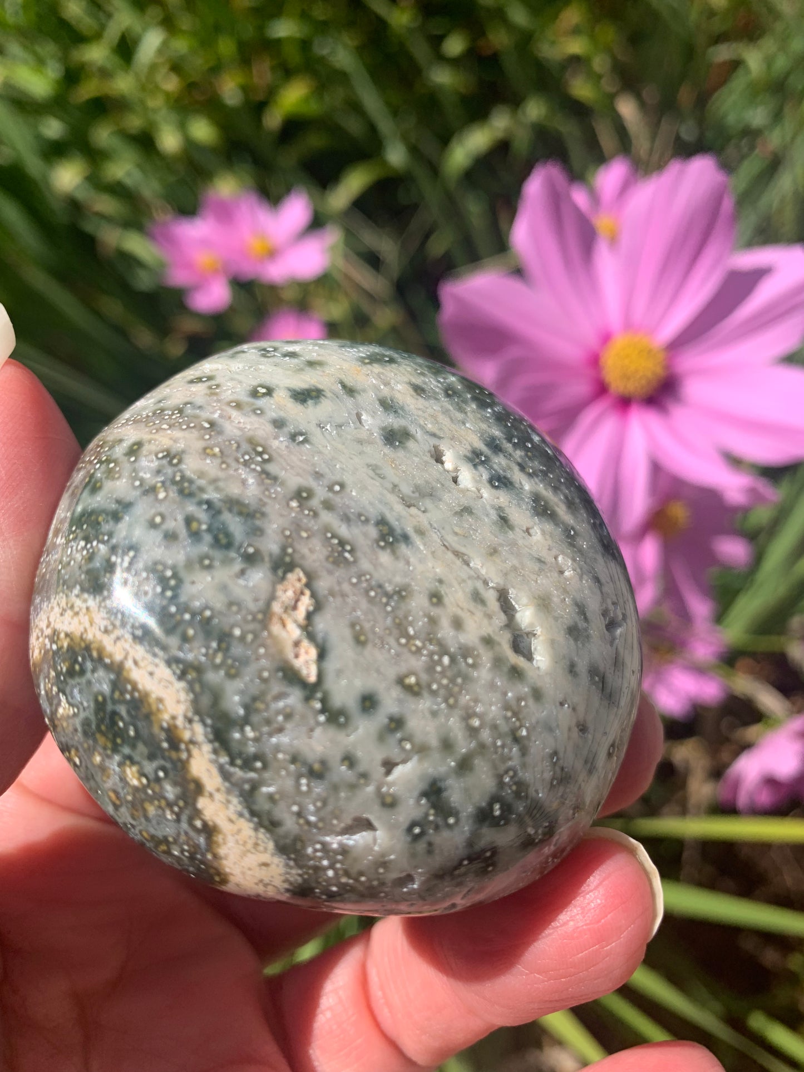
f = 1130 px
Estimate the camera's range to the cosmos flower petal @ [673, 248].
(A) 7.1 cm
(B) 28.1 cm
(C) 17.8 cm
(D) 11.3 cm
(C)
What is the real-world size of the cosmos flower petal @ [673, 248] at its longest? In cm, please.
2.9 cm
